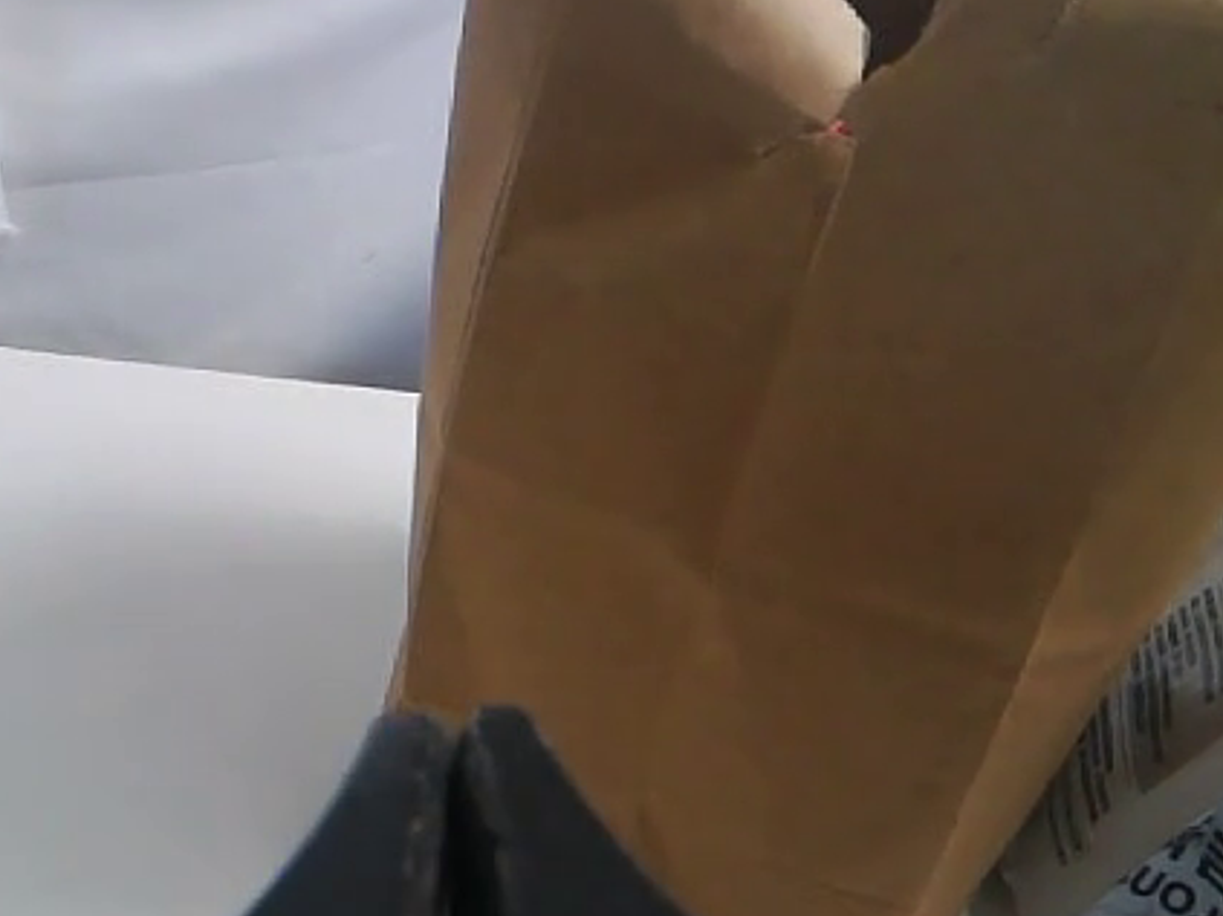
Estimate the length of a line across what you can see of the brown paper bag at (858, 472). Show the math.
Actual span ≈ 17.2 cm
Opposite edges: (425, 391), (1206, 537)
Apparent span = √((1206 - 425)² + (537 - 391)²) = 795 px
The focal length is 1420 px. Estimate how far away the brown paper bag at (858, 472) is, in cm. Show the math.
Depth = focal length × actual span / apparent span = 1420 × 17.2 / 795 = 30.7 cm
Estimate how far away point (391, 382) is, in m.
0.852
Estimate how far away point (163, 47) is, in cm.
77.6
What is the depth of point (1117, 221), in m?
0.269
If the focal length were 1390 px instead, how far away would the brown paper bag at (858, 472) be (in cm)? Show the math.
Depth = focal length × actual span / apparent span = 1390 × 17.2 / 795 = 30.1 cm
